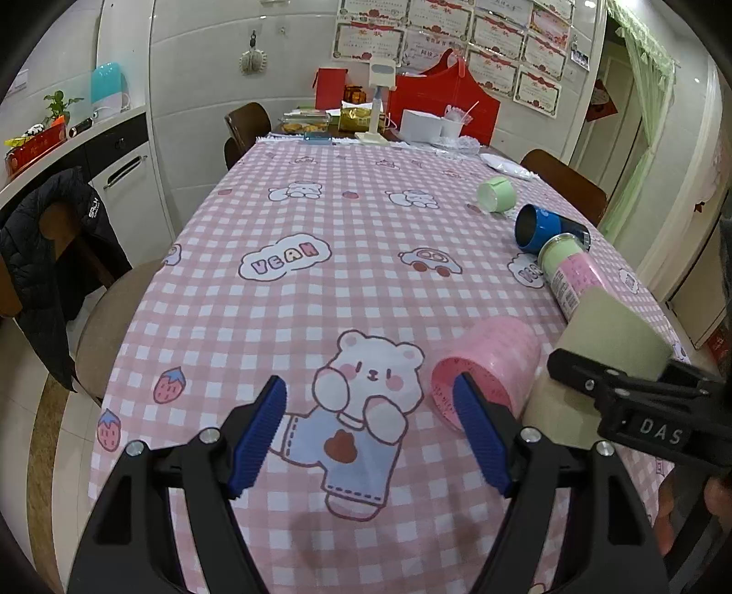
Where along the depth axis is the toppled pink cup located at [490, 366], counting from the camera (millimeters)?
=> About 137 mm
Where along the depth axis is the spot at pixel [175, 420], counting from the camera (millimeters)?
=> About 144 mm
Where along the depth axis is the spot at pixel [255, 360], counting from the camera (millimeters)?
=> About 189 mm
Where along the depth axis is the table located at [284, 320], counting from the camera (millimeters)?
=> About 217 mm
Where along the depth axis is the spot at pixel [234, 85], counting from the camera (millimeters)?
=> About 788 mm
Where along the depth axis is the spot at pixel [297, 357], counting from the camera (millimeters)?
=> About 196 mm
